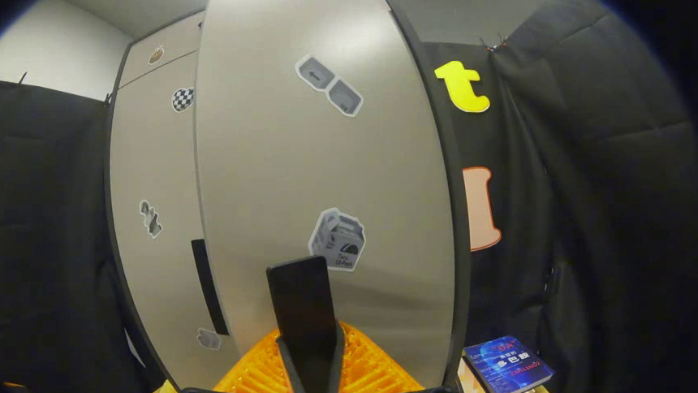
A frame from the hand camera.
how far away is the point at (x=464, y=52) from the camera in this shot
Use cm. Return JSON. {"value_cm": 91.1}
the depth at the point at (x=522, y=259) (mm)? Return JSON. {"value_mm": 806}
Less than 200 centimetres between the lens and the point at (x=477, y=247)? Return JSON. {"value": true}
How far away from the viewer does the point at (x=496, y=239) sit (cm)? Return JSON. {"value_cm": 82.8}
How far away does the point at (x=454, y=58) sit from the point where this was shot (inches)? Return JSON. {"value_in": 35.7}
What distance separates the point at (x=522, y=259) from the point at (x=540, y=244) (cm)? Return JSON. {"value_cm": 10.1}
